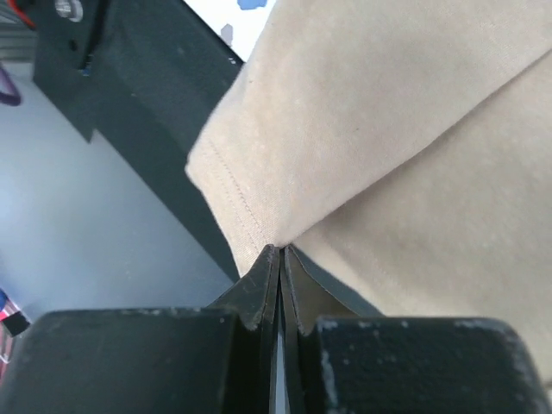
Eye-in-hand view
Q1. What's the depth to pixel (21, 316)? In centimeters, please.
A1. 45.0 centimeters.

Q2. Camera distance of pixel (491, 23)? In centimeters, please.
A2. 11.5 centimeters.

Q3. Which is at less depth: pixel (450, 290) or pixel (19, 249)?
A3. Pixel (450, 290).

